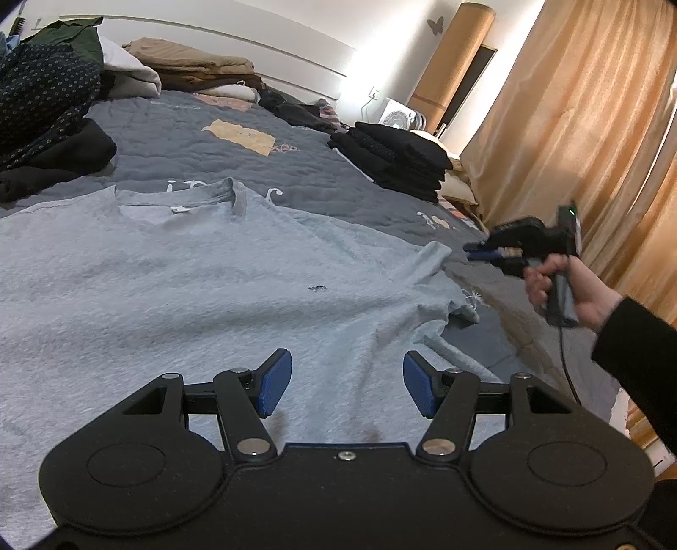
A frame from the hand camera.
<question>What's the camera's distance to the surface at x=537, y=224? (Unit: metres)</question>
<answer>I'd estimate 0.36 metres.</answer>
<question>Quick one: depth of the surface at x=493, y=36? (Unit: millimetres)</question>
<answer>1454 millimetres from the camera.</answer>
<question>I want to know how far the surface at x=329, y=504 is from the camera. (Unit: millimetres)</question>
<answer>The depth is 45 millimetres.</answer>
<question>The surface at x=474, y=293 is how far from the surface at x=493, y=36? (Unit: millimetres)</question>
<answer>It's about 2029 millimetres.</answer>
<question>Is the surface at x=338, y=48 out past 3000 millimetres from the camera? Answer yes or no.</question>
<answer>no</answer>
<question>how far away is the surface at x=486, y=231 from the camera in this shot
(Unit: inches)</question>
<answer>Estimated at 62 inches.</answer>
